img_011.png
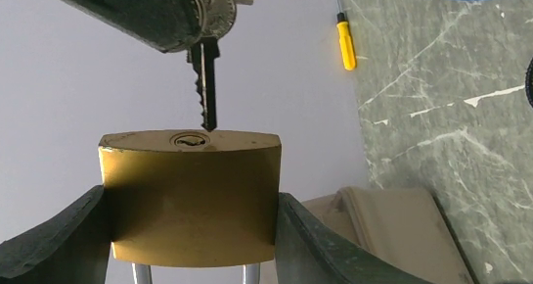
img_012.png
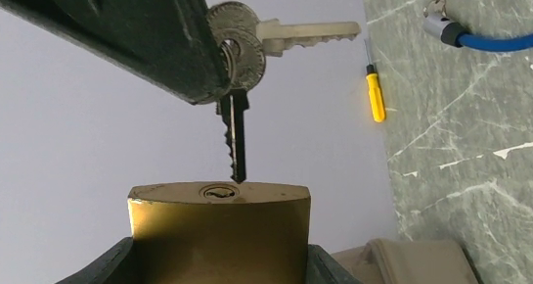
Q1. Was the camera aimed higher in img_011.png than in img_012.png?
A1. No

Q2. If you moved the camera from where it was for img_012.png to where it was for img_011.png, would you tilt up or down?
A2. Down

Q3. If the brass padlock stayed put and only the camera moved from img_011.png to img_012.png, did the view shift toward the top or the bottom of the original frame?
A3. The top

